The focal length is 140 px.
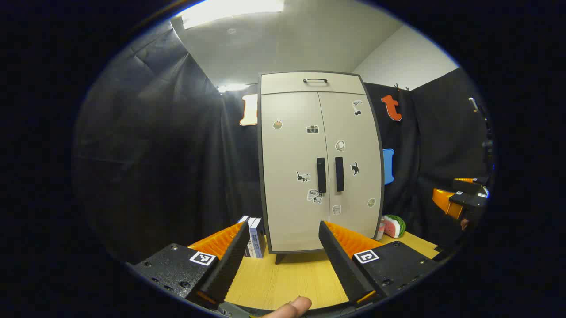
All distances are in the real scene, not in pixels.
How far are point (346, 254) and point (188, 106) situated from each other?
812 millimetres

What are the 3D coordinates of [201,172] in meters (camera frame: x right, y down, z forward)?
(-0.476, 0.075, 0.731)

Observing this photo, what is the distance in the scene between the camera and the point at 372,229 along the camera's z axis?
1.630 ft

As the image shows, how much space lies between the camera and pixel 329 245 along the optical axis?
10.4cm

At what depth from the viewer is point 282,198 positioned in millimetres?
523

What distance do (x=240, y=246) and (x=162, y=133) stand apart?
550 millimetres

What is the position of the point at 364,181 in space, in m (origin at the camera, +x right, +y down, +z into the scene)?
(0.334, 0.094, 0.508)

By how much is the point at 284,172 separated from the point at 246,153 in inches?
22.16

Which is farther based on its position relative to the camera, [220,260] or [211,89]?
[211,89]

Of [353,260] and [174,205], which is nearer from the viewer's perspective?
[353,260]

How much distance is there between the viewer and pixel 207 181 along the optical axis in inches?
31.06

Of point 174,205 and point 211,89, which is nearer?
point 174,205

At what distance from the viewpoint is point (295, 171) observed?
52.3cm

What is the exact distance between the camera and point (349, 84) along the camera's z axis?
538 mm

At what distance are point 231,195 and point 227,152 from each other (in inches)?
14.64

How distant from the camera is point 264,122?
537 millimetres

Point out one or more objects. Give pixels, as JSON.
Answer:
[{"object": "table", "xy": [283, 278]}]

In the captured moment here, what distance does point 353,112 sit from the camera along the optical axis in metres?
0.526
